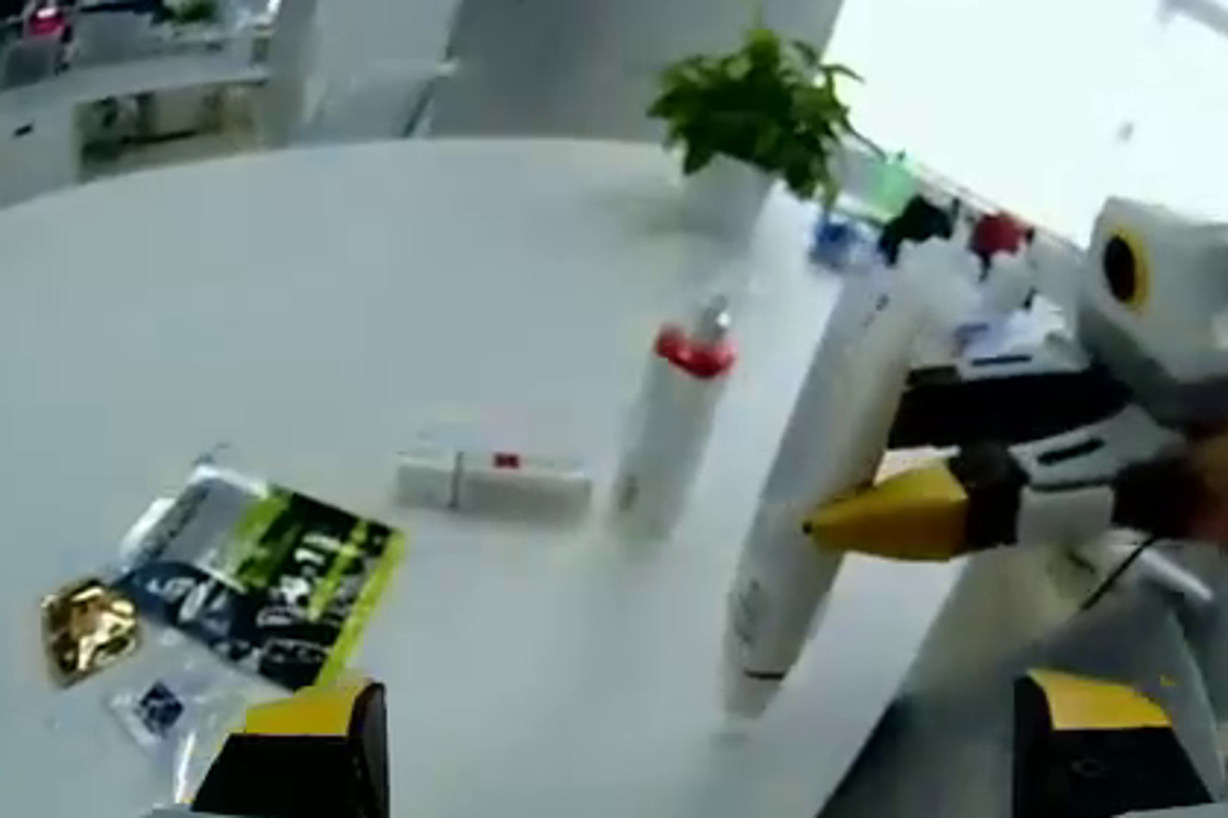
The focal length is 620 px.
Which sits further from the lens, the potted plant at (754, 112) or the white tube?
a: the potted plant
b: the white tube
a
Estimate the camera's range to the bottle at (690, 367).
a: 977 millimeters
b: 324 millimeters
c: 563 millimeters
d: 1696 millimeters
b
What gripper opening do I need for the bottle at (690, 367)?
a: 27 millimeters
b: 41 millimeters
b
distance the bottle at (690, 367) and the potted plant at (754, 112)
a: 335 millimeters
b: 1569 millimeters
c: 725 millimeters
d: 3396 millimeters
c
